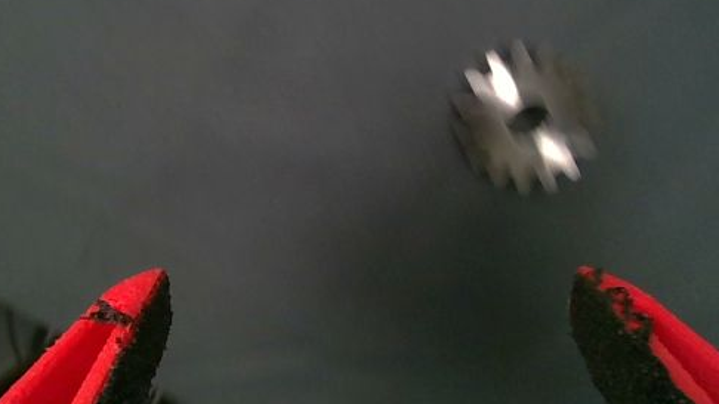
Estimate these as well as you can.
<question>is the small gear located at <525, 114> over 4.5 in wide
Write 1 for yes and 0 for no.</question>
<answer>0</answer>
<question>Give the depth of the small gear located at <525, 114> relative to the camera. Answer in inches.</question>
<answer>8.9 in.</answer>
